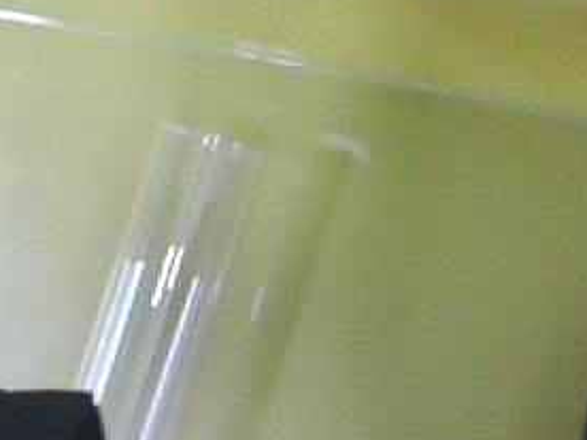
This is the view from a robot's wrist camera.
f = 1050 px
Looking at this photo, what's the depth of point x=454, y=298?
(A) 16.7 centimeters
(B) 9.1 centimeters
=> (A)
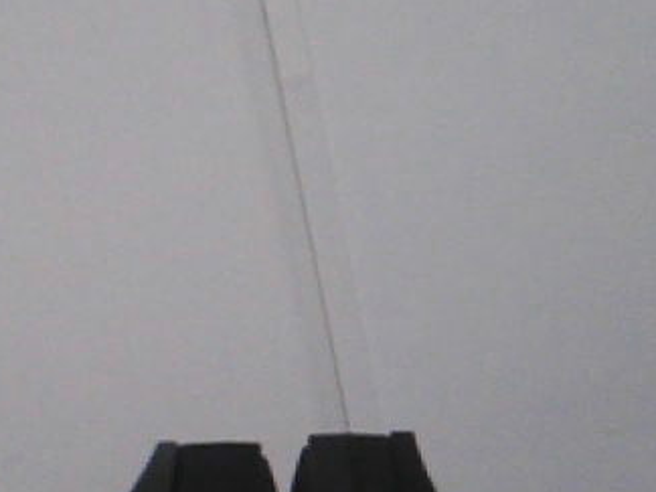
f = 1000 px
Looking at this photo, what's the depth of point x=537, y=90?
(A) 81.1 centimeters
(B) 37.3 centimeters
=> (A)
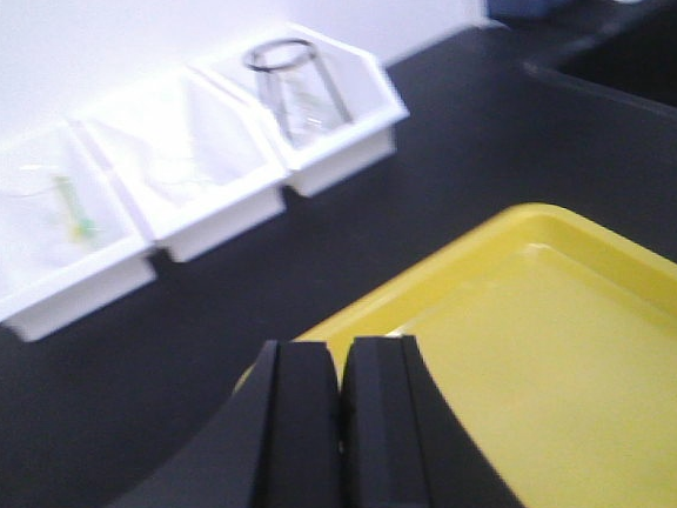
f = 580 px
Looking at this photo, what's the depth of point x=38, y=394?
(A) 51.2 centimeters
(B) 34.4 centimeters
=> (A)
